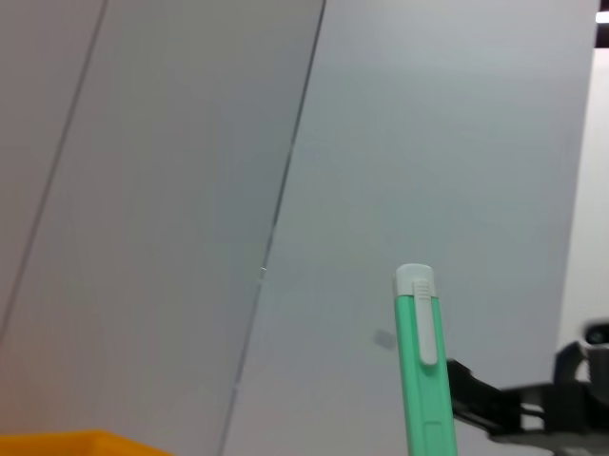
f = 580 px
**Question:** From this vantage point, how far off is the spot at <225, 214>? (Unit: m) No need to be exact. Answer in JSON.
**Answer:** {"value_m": 0.75}

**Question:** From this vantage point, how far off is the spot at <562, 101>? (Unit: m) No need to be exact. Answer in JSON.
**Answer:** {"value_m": 0.79}

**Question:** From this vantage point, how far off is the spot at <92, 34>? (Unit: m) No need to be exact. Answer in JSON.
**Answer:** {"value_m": 0.52}

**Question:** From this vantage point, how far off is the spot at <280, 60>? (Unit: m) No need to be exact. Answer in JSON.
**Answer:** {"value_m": 0.84}

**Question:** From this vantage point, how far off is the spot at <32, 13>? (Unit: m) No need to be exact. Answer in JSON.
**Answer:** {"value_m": 0.47}

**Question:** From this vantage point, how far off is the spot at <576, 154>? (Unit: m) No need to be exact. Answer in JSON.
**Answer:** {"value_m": 0.77}

